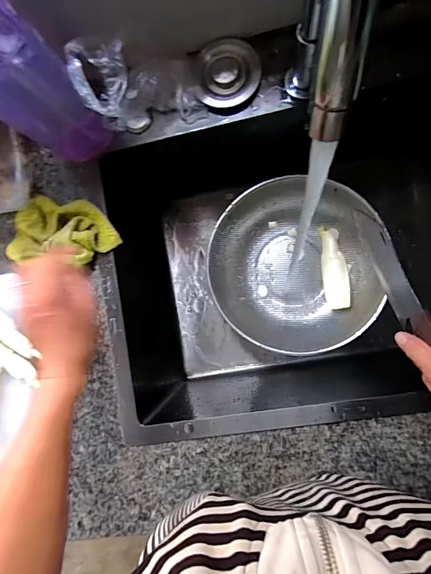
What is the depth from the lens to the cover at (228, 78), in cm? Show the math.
Opposite edges: (228, 38), (228, 109)
Real size across the line of sight ≈ 8.8 cm
Size in pixels = 109 − 38 = 71 px
Focal length ≈ 360 px
Depth = focal length × real size ÷ size in pixels = 360 × 8.8 ÷ 71 = 44.6 cm
